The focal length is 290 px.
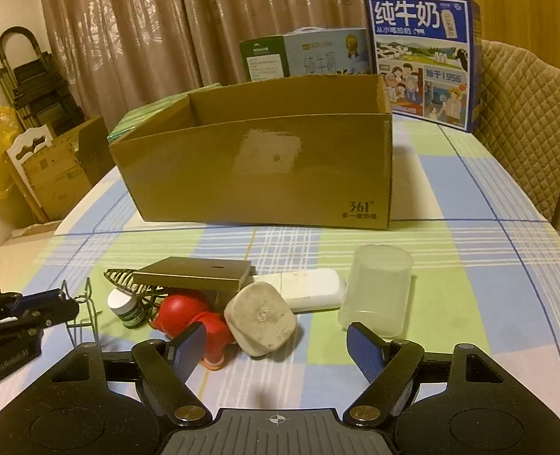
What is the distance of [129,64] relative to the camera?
1.37 metres

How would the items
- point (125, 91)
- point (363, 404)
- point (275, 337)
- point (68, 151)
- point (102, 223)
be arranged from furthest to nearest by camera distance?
point (125, 91)
point (68, 151)
point (102, 223)
point (275, 337)
point (363, 404)

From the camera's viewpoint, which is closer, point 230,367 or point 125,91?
point 230,367

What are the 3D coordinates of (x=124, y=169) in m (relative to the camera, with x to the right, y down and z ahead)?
(-0.203, -0.080, 0.350)

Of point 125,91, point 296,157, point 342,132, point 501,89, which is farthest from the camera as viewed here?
point 125,91

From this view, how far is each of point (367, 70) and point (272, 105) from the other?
0.31 m

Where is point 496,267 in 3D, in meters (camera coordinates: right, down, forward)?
(0.215, 0.034, 0.238)

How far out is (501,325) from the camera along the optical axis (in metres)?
0.19

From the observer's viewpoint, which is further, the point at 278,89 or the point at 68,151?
the point at 68,151

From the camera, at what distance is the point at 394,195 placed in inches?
14.18

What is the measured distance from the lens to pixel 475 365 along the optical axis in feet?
0.23

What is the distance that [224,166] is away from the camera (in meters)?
0.31

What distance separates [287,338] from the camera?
0.21 m

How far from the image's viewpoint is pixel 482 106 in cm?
53.5

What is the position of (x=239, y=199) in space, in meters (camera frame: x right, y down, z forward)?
(-0.045, -0.032, 0.334)

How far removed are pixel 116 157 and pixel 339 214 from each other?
28.5 cm

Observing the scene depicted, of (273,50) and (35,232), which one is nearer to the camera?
(273,50)

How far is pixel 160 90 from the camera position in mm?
1472

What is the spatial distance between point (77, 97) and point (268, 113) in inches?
72.30

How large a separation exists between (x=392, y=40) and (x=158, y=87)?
138.2 centimetres

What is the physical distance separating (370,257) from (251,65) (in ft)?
1.48

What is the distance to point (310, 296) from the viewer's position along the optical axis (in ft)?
0.78

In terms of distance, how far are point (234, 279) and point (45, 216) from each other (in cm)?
148.2
